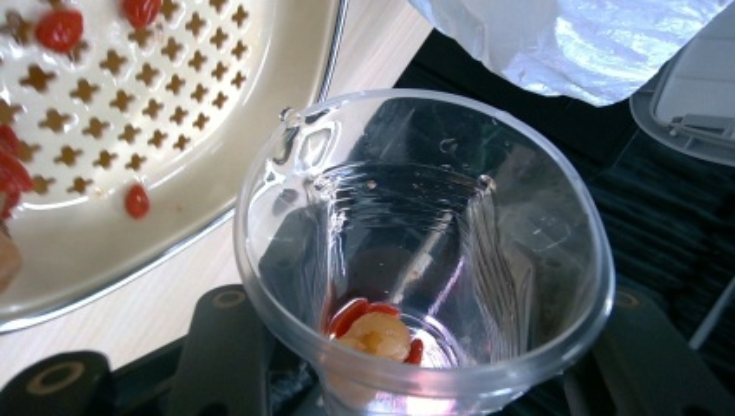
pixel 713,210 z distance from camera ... 1.617 meters
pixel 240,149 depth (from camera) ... 0.162 meters
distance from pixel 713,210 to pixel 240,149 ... 2.127 meters
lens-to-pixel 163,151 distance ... 0.140 meters
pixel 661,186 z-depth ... 1.658 meters
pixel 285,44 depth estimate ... 0.149 meters
